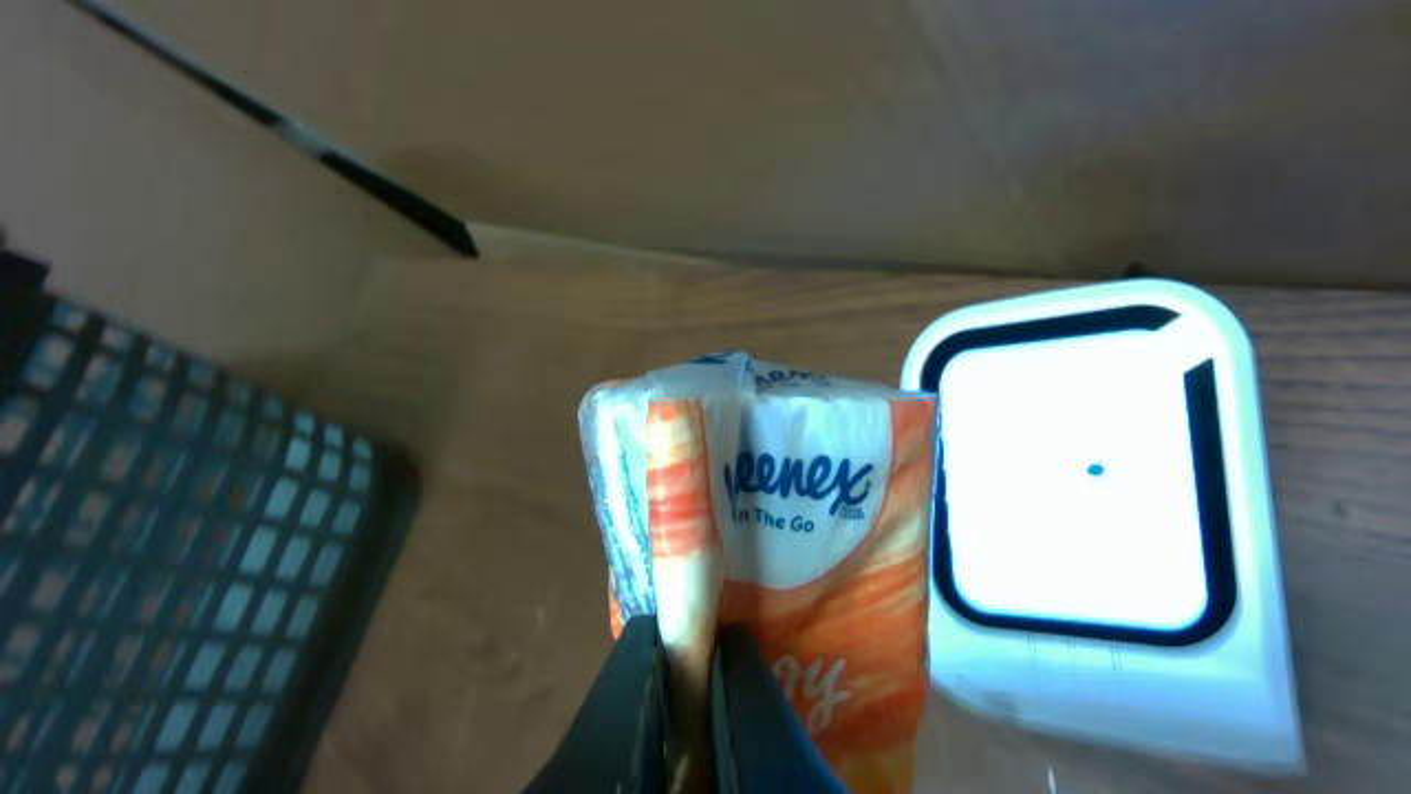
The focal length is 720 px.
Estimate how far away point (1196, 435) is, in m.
0.17
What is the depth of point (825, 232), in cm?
36.2
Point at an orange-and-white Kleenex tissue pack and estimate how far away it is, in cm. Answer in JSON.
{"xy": [761, 462], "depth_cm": 9.1}
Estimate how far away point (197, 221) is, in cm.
75.6
